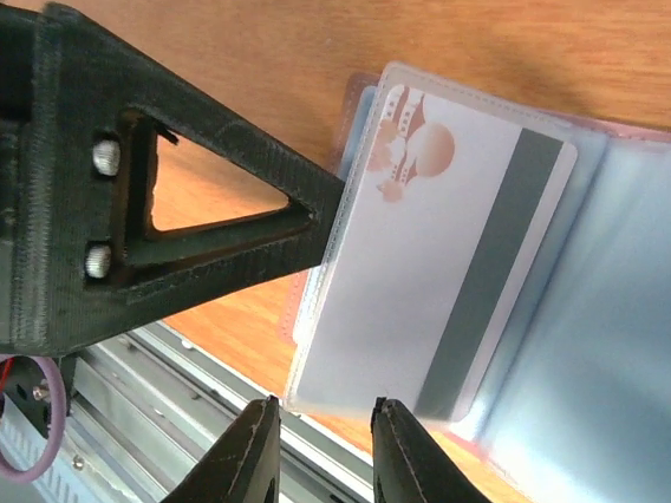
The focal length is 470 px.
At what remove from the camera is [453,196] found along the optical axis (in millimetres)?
114

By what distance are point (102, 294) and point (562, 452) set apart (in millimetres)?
125

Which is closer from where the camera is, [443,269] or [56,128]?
[56,128]

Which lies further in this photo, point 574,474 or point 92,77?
point 574,474

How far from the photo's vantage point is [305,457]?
202 millimetres

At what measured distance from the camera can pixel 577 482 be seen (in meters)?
0.126

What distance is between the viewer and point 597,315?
4.89 inches

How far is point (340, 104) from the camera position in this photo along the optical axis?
17.2 cm

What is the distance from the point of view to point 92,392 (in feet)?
0.902

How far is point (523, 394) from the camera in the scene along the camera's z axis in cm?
13.3

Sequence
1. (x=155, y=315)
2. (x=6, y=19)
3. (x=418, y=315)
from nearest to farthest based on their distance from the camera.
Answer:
(x=6, y=19), (x=155, y=315), (x=418, y=315)

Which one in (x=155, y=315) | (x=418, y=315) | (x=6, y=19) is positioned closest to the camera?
(x=6, y=19)

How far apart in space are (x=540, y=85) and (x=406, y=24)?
0.050 m

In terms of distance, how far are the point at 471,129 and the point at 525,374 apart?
71 mm

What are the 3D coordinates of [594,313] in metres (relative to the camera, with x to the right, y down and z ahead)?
(0.069, 0.017, 0.125)

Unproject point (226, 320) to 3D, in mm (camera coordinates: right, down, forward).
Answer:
(-50, 32, 210)

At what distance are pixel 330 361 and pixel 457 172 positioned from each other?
57mm

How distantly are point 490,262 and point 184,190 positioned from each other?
154 mm

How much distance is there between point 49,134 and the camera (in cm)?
8.4

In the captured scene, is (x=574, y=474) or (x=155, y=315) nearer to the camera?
(x=155, y=315)

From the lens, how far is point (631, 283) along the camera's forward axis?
0.396 ft

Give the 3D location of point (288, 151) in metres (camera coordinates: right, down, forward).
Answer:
(-0.011, -0.023, 0.110)

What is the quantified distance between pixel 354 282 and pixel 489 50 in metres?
0.084
